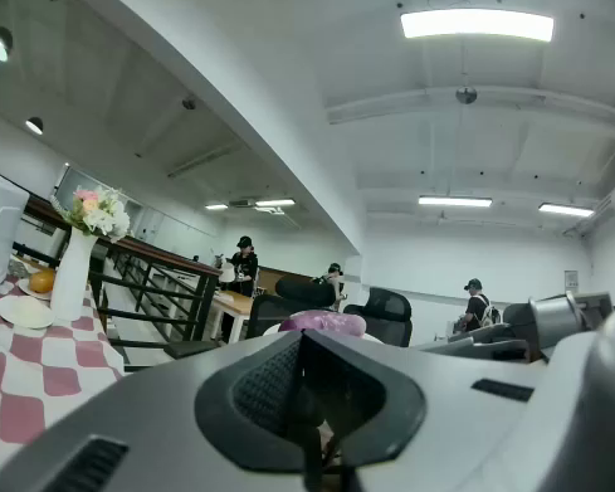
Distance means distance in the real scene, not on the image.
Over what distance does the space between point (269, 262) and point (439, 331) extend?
459.3 centimetres

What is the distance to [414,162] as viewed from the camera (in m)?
2.803

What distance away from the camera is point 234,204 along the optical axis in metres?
5.227

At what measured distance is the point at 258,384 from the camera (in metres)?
0.067

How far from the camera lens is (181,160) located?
4.005 m

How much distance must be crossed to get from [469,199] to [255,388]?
11.237ft

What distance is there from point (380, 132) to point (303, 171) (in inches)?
56.14

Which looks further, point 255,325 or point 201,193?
point 201,193

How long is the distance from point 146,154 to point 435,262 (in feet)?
24.502

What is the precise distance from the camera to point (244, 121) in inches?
51.68

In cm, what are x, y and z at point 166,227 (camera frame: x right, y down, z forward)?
(-416.0, -51.0, 477.4)

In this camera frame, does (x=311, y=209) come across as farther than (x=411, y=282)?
No

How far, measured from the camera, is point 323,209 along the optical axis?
8.706 feet

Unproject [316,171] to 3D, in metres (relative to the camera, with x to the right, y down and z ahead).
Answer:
(0.120, -0.956, 2.333)

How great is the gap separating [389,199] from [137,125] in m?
5.723

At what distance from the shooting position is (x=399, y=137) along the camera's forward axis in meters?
2.421

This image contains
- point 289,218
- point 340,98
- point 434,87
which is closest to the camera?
point 434,87

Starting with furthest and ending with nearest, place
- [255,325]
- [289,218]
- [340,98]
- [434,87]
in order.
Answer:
[289,218]
[340,98]
[434,87]
[255,325]

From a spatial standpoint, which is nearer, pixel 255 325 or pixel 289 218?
pixel 255 325

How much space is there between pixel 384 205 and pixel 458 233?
5.826 ft

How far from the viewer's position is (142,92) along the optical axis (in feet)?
6.455

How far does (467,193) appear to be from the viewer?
2.852 meters

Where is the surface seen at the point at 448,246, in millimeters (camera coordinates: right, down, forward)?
(3048, 39, 3629)
